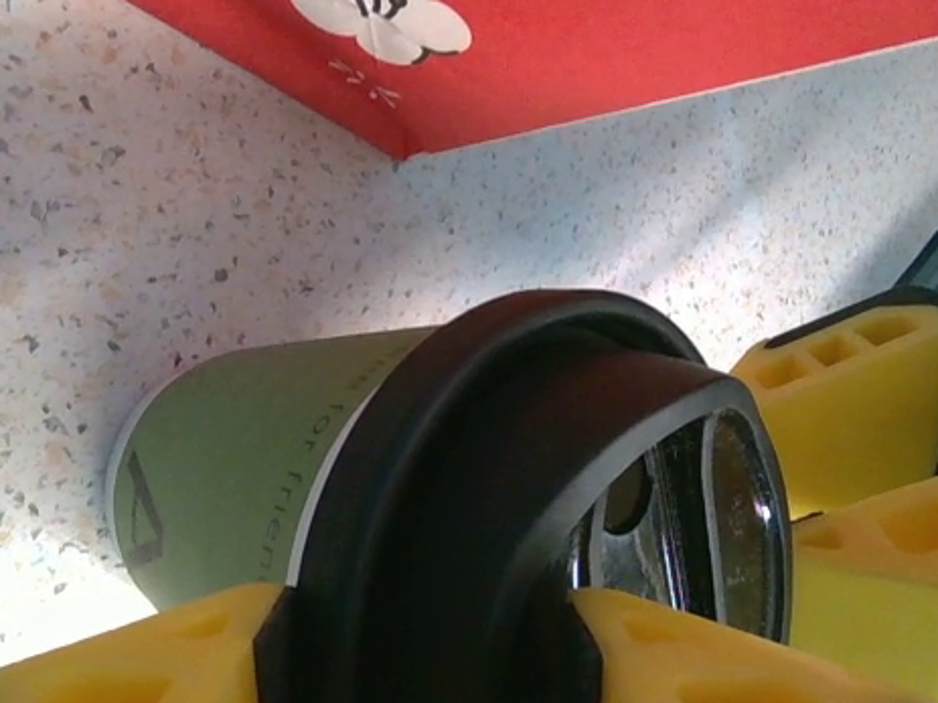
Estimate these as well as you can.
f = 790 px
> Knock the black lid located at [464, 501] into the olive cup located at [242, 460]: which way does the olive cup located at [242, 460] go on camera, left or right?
left
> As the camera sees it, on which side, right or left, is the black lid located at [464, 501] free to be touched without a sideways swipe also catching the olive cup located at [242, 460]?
right
